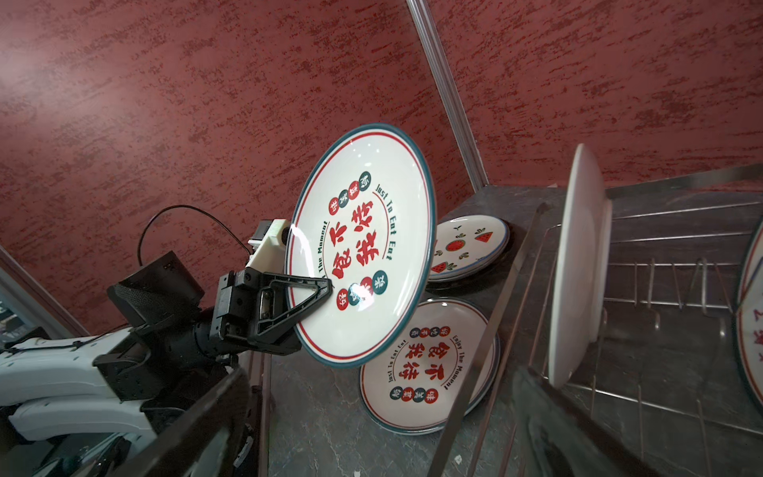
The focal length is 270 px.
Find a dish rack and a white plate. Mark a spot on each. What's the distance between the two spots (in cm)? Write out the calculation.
Dish rack: at (655, 383), depth ≈ 23.8 cm
White plate: at (361, 241), depth ≈ 24.6 cm
Gap across the image ≈ 28.8 cm
Depth gap = 24.6 - 23.8 = 0.8 cm
Distance = √(gap across the image² + depth gap²) = √(28.8² + 0.8²) = 28.8 cm
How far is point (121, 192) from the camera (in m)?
0.549
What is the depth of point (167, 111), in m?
0.554
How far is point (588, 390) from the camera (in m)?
0.258
